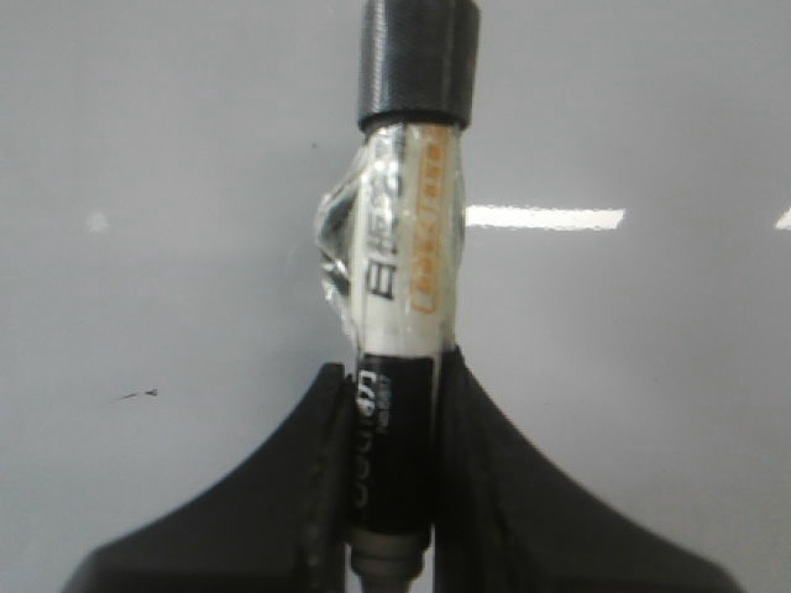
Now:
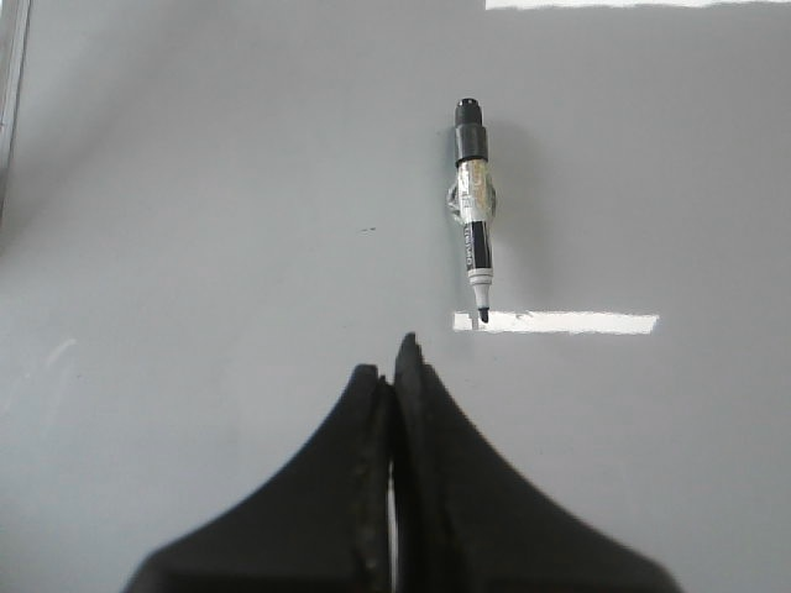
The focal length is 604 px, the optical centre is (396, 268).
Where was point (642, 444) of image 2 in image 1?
out of view
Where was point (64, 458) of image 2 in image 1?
out of view
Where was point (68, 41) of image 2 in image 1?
out of view
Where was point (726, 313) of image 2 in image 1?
out of view
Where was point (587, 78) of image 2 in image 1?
[692, 19]
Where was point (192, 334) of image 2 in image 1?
out of view
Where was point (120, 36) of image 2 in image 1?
out of view
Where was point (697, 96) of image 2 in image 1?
out of view
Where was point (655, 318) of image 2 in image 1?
out of view
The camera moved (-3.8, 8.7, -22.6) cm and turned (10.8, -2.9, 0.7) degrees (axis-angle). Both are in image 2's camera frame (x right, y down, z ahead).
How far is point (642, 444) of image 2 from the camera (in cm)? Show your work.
In image 1: out of view, so can't triangulate
Depth by eye: about 35.3 cm
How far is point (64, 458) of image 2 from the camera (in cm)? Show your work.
In image 1: out of view, so can't triangulate
Depth by eye: about 35.5 cm
